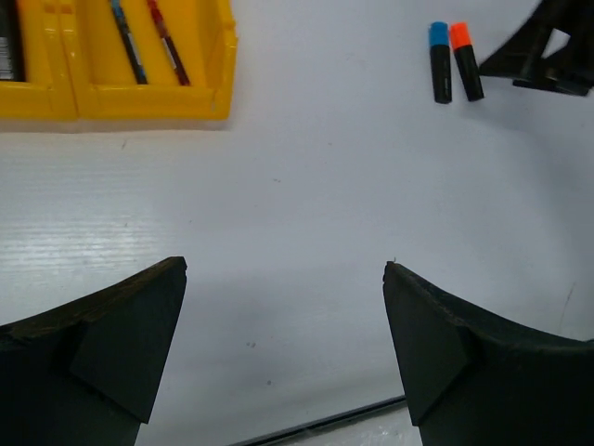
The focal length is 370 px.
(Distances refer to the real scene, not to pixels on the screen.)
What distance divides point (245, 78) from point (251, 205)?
0.130 m

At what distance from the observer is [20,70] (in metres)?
0.284

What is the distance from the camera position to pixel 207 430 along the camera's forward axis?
317 millimetres

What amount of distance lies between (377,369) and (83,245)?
1.013ft

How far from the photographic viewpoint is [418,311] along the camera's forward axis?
10.4cm

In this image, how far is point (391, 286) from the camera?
0.136m

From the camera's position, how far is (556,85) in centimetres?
39.4

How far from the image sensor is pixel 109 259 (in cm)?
30.2

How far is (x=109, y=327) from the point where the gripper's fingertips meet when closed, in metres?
0.072

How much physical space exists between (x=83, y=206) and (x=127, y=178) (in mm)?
42

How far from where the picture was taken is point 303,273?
368 millimetres

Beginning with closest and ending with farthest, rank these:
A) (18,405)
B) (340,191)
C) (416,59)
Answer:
(18,405)
(340,191)
(416,59)

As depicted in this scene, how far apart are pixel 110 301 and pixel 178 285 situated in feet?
0.157

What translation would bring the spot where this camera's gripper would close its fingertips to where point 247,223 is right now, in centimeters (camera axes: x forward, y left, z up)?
(20.2, 4.2, 1.9)

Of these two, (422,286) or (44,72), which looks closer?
(422,286)

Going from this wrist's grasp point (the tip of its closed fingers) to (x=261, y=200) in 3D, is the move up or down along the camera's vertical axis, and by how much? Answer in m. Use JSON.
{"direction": "up", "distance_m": 0.042}

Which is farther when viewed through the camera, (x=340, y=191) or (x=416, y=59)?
(x=416, y=59)

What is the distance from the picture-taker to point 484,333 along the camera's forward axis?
74 mm

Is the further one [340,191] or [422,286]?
[340,191]

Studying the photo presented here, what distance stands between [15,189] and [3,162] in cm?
2.3

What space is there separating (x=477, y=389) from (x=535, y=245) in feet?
1.750

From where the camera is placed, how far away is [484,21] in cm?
52.2

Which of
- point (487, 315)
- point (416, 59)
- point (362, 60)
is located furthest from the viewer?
point (416, 59)

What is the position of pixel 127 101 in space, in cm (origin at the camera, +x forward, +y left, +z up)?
(28.9, 13.6, 10.0)

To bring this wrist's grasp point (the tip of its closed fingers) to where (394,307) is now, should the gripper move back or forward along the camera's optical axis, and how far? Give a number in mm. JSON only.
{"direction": "back", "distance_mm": 20}

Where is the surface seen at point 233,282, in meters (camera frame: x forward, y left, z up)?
(0.340, 0.059, -0.052)

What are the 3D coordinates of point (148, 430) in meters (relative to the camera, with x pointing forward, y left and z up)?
(0.299, 0.124, -0.169)
